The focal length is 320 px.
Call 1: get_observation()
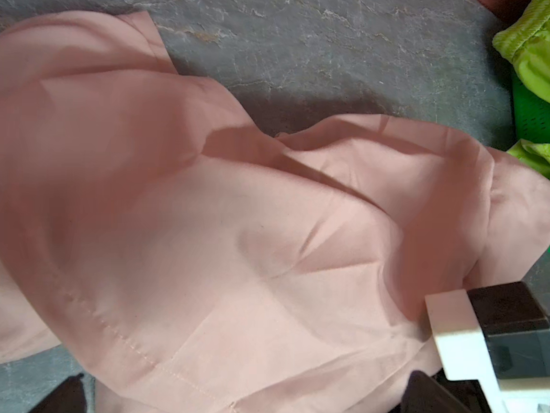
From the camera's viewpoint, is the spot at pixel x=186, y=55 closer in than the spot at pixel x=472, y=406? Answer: No
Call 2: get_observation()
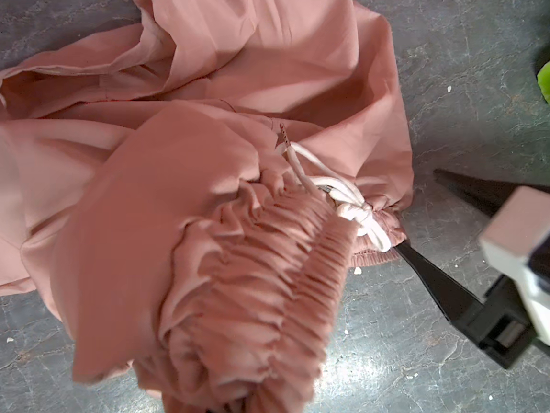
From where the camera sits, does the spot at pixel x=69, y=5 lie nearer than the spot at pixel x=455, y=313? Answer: No
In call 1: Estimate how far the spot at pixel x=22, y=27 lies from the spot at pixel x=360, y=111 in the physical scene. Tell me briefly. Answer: Roughly 31.7 cm in a straight line.
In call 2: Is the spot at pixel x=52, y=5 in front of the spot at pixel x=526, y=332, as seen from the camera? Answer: No
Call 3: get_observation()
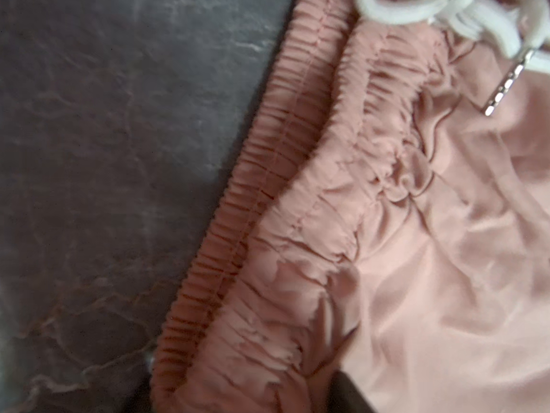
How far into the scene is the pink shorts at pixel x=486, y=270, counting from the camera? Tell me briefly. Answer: 13.6 cm, roughly.
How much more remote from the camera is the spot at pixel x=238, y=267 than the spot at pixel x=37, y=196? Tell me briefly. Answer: 2.3 cm behind.
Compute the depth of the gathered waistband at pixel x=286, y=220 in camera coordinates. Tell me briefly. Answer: 9.5 cm or so.
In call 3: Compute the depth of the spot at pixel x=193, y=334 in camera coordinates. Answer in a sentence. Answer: Its depth is about 9.2 cm.
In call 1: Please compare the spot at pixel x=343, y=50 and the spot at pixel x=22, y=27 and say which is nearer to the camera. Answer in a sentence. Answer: That would be the spot at pixel x=22, y=27.
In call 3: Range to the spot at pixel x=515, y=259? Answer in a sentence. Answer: I'd say 14.0 cm.
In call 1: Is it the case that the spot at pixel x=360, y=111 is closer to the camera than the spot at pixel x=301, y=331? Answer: No
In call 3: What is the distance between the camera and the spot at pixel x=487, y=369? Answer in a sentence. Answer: Its depth is about 15.7 cm.
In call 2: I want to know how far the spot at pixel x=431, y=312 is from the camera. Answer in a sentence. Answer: Its depth is about 39.2 cm.
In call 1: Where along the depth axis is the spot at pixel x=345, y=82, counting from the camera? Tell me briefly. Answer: About 37.1 cm from the camera.
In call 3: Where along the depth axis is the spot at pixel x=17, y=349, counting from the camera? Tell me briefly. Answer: 7.6 cm, roughly.
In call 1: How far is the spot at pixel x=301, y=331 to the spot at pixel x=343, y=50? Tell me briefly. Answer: Around 30.8 cm.
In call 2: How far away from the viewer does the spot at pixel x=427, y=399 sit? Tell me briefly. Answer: Roughly 38.3 cm.
